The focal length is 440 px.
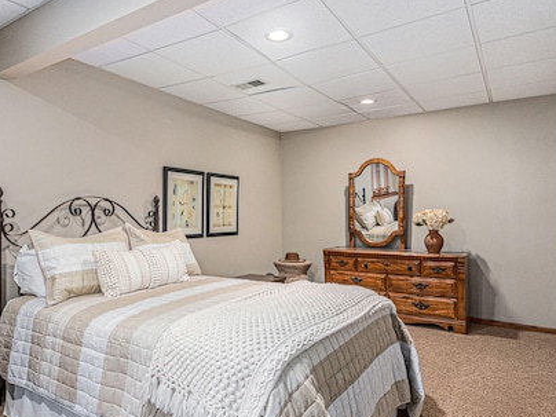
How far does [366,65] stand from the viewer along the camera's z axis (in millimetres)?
3681

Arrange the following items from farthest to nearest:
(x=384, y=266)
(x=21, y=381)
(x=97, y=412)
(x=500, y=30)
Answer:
(x=384, y=266), (x=500, y=30), (x=21, y=381), (x=97, y=412)

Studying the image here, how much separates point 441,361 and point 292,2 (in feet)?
10.1

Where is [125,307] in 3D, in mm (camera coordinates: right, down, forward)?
(-846, 549, 2382)

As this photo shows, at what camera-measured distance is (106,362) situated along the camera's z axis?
6.78ft

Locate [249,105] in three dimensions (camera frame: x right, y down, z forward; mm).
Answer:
(-322, -1130, 4849)

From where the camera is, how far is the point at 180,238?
12.2ft

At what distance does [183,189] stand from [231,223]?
0.95 metres

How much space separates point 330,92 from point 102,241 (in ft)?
8.67

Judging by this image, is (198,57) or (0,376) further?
(198,57)

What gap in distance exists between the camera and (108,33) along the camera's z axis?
2.41 metres

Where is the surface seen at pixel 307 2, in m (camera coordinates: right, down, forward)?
(0.16, -1.20, 2.61)

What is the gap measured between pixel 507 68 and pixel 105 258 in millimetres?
3527

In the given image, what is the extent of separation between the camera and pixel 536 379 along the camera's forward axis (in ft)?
11.5

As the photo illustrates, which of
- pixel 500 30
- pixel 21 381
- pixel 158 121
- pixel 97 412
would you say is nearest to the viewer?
pixel 97 412

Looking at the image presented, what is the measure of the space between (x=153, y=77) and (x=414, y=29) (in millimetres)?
2181

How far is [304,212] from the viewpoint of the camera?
6.24 meters

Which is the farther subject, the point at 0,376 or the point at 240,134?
the point at 240,134

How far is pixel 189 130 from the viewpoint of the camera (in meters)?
4.64

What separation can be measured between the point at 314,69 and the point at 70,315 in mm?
2666

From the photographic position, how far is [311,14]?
2759 millimetres

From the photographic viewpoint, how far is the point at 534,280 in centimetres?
492

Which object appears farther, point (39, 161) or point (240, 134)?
point (240, 134)
